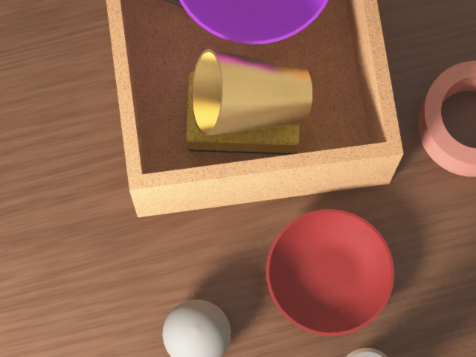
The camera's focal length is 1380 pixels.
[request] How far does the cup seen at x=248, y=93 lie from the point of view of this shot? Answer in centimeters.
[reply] about 130 centimetres
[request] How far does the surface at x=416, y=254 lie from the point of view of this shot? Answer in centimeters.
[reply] about 140 centimetres
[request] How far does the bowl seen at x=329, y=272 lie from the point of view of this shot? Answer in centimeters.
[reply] about 139 centimetres
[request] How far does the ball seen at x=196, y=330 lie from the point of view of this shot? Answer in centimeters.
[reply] about 131 centimetres
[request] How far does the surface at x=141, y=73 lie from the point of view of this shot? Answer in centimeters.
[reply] about 144 centimetres
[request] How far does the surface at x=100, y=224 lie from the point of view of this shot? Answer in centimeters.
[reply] about 141 centimetres
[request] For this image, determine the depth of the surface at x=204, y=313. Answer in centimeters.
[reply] about 132 centimetres
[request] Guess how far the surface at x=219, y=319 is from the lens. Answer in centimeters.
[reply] about 133 centimetres
